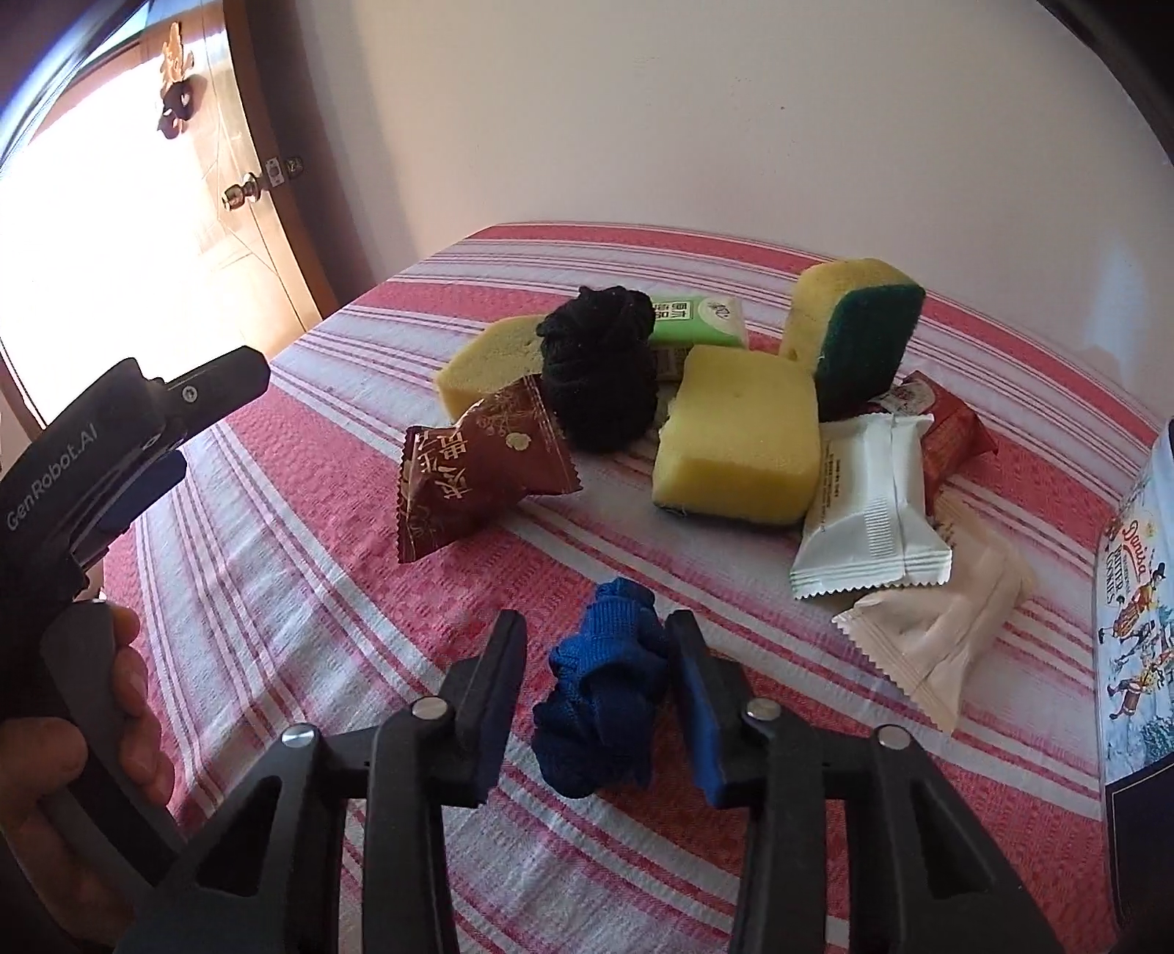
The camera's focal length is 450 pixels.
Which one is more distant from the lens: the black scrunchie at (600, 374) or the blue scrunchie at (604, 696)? The black scrunchie
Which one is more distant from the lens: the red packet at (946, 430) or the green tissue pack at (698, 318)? The green tissue pack
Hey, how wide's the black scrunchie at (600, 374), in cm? 4.1 cm
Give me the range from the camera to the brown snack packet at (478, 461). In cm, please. 14.0 cm
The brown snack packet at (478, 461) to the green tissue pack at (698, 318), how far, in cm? 11.2 cm
